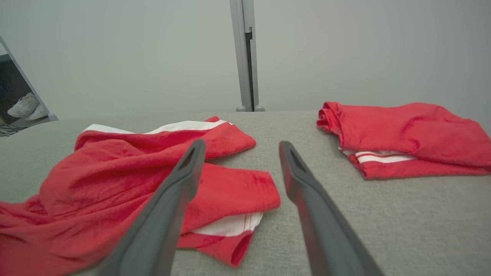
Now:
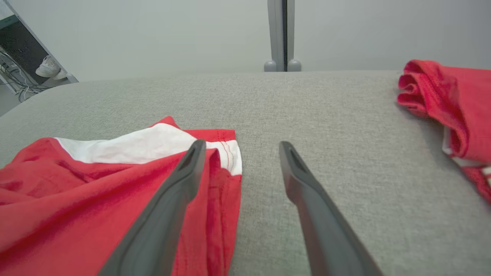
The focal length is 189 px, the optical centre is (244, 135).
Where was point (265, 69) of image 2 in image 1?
[236, 111]
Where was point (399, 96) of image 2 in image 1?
[317, 122]
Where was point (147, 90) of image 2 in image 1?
[143, 123]
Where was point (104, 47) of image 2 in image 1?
[93, 91]
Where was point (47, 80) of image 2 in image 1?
[16, 121]
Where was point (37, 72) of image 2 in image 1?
[9, 112]
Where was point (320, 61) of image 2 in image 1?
[279, 106]
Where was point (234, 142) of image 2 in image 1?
hidden
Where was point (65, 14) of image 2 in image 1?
[61, 62]
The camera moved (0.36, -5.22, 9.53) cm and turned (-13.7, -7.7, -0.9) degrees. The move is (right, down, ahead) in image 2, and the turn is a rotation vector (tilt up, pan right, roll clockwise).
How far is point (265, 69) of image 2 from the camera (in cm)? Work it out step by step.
In image 1: (236, 111)
Lens distortion: small
With the camera's turn undone = (236, 111) rotated by (13.7, 7.7, 0.9) degrees = (263, 63)
Disparity in y = 63 - 69 = -6 px, too small to triangulate
Depth ~ 58.2 cm
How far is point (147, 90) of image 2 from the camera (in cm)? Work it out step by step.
In image 1: (143, 123)
Lens distortion: small
With the camera's turn undone = (143, 123) rotated by (13.7, 7.7, 0.9) degrees = (171, 77)
Disparity in x = 171 - 147 = 24 px
Pixels from centre = 171 - 244 = -73 px
Depth = (focal length * move right - pixels from centre * move ahead) / disparity = (189 * 0.36 - (-73) * 9.53) / 24 = (68.04 - (-695.69)) / 24 = 763.73 / 24 = 31.8 cm
